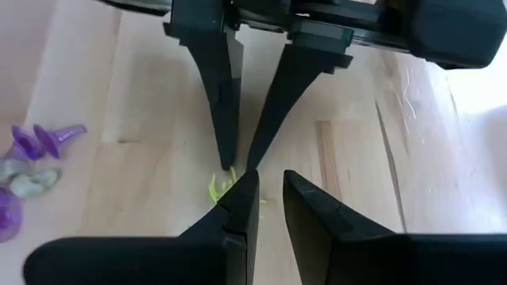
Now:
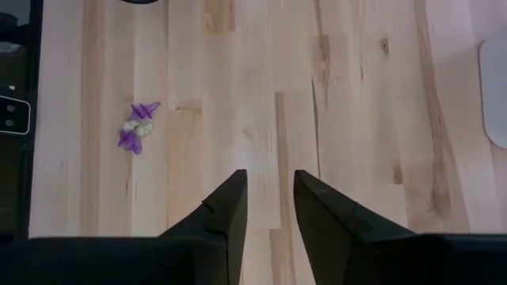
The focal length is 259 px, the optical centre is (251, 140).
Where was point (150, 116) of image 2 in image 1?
[57, 153]
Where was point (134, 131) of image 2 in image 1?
[7, 185]
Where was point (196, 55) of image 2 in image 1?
[169, 49]
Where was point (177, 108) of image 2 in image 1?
[121, 141]
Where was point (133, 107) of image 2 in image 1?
[18, 134]
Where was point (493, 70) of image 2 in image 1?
out of view
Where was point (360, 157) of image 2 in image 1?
hidden
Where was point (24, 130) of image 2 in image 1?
out of view
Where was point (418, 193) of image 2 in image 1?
out of view
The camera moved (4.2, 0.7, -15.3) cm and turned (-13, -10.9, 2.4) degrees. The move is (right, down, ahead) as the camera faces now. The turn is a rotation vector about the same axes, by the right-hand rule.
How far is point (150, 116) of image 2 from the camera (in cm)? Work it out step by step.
Match in image 1: (57, 153)
Lens distortion: small
Without the rotation = (57, 153) rotated by (13, 10.9, -2.4) degrees = (123, 102)
Shift in x = 123 - 150 = -27 px
Pixels from centre = 123 - 251 = -128 px
Depth = (focal length · move right - pixels from centre · move ahead) / shift = (259 · 4.2 - (-128) · (-15.3)) / (-27) = (1087.8 - 1958.4) / (-27) = -870.6 / (-27) = 32.2 cm
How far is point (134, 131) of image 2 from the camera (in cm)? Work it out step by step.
Match in image 1: (7, 185)
Lens distortion: small
Without the rotation = (7, 185) rotated by (13, 10.9, -2.4) degrees = (90, 131)
Shift in x = 90 - 134 = -44 px
Pixels from centre = 90 - 251 = -161 px
Depth = (focal length · move right - pixels from centre · move ahead) / shift = (259 · 4.2 - (-161) · (-15.3)) / (-44) = (1087.8 - 2463.3) / (-44) = -1375.5 / (-44) = 31.3 cm
